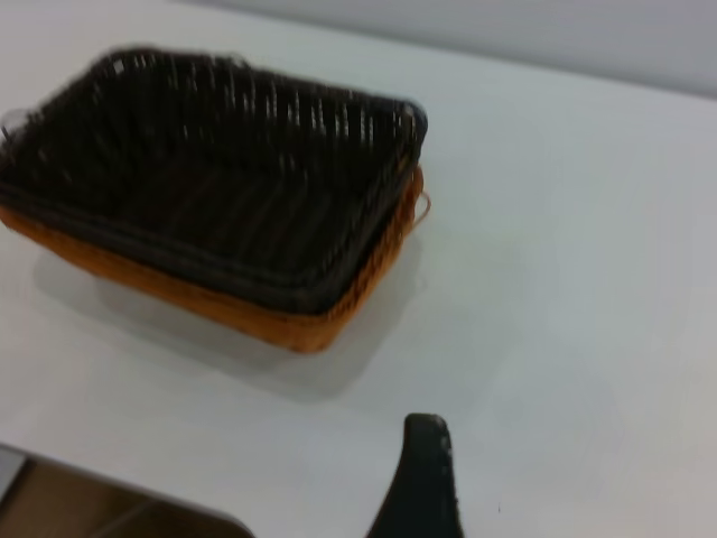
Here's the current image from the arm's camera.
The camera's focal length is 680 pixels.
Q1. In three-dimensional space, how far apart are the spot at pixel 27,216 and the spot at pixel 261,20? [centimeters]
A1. About 35.5cm.

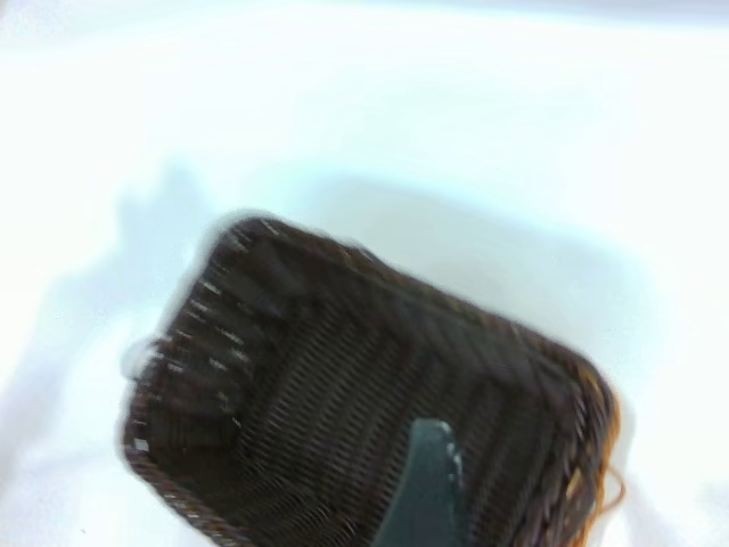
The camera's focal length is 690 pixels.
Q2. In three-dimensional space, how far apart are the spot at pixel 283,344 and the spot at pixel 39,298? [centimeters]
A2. About 28.4cm.

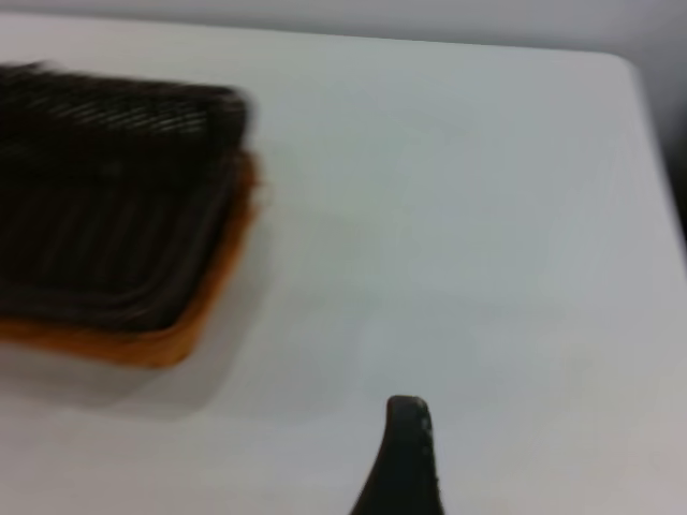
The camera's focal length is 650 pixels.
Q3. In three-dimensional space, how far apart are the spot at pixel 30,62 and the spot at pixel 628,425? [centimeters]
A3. About 59.1cm.

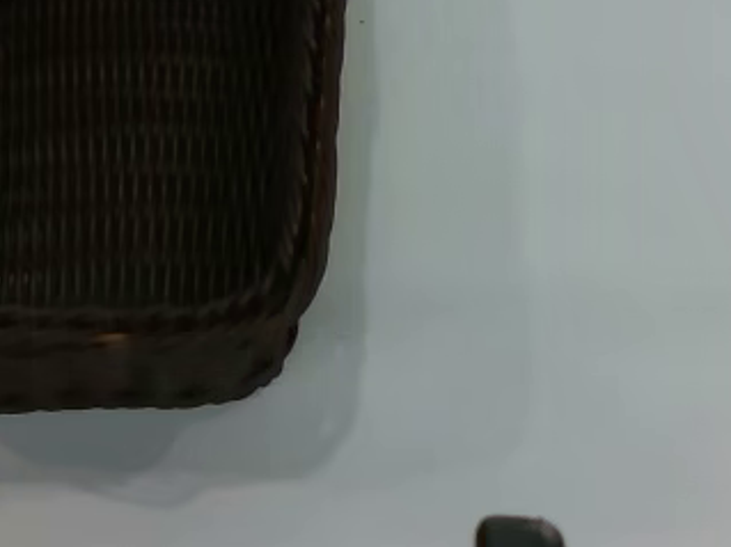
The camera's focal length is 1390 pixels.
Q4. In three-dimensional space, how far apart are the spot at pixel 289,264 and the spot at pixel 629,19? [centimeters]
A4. About 22.7cm.

